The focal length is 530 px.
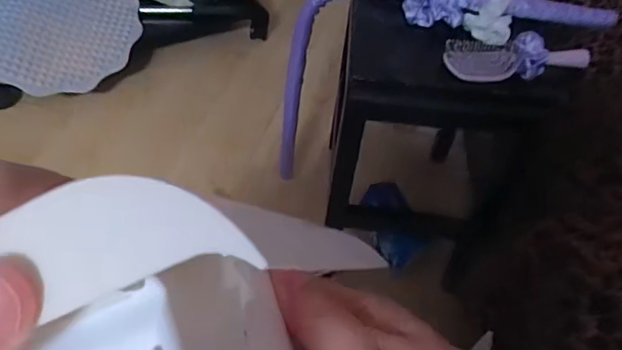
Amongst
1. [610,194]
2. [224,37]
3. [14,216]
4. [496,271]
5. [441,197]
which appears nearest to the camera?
[14,216]

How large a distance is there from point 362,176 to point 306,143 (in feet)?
0.678

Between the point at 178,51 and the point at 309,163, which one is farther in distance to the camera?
the point at 178,51

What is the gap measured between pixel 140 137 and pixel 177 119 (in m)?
0.106

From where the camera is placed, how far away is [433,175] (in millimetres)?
1181

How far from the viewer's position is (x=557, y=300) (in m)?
0.624

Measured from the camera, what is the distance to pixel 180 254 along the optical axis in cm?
9.2

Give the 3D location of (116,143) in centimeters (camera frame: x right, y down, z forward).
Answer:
(-43.3, -7.0, 114.5)

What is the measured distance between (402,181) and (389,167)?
0.056m

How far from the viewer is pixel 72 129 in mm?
1135

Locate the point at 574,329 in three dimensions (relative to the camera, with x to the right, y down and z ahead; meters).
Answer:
(0.277, 0.162, 0.580)

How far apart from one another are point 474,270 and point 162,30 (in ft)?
3.285

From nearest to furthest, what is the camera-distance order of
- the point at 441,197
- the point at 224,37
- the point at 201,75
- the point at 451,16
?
the point at 451,16, the point at 441,197, the point at 201,75, the point at 224,37

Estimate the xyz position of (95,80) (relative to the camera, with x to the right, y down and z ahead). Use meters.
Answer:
(-0.513, -0.226, 1.218)

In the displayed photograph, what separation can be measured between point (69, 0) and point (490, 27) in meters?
1.037

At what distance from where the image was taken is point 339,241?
0.800ft

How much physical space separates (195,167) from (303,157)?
25.1 cm

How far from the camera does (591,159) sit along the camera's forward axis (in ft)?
2.346

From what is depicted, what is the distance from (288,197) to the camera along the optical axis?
1.090 metres

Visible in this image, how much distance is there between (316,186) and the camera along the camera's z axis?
1138mm

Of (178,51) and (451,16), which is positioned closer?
(451,16)

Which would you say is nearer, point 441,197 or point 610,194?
point 610,194

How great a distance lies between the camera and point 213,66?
1418mm
